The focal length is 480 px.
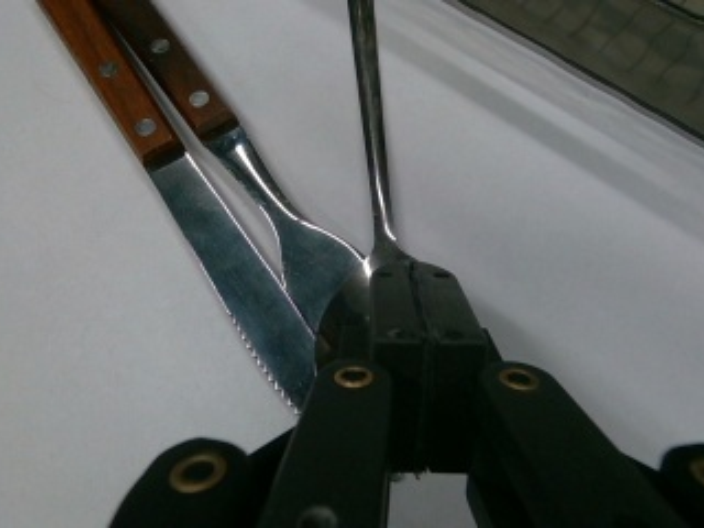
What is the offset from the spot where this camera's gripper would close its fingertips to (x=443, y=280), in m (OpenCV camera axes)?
(0.007, -0.003, -0.020)

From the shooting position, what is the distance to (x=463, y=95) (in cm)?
15.1

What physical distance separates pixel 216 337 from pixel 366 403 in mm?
68

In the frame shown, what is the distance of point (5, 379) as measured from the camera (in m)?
0.120

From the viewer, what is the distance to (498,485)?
6.5 centimetres

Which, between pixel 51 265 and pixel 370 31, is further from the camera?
pixel 370 31

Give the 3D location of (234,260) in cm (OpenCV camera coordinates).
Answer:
(-3.1, -0.1, 12.8)

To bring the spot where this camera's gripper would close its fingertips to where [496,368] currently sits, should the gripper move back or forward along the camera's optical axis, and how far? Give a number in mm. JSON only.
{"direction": "back", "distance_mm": 40}

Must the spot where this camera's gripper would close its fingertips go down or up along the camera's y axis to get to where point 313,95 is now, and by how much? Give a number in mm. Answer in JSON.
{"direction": "up", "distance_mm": 60}

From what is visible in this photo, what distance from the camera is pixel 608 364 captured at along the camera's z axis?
115 mm

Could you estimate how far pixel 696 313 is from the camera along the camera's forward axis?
119 millimetres

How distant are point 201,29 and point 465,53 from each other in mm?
91

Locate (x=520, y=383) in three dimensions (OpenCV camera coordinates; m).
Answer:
(0.025, 0.017, 0.069)

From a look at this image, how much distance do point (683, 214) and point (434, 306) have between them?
0.094 metres

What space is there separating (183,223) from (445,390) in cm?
9.0

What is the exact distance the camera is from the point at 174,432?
0.113 m

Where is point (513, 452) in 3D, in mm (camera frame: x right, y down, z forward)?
(20, 23, 58)

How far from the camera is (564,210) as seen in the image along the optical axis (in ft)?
0.436

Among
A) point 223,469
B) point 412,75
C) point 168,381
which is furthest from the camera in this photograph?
point 412,75

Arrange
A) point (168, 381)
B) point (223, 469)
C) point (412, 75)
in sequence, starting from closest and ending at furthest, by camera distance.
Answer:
1. point (223, 469)
2. point (168, 381)
3. point (412, 75)

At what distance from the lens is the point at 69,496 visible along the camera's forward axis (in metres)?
0.108

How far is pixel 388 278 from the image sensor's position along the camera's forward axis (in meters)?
0.093

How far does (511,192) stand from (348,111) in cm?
5.6

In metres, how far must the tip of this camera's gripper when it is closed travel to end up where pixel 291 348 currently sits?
0.030

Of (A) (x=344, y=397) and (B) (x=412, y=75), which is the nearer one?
(A) (x=344, y=397)

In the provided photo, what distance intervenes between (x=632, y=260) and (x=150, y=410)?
12.9 cm

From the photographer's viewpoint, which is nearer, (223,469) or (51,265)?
(223,469)
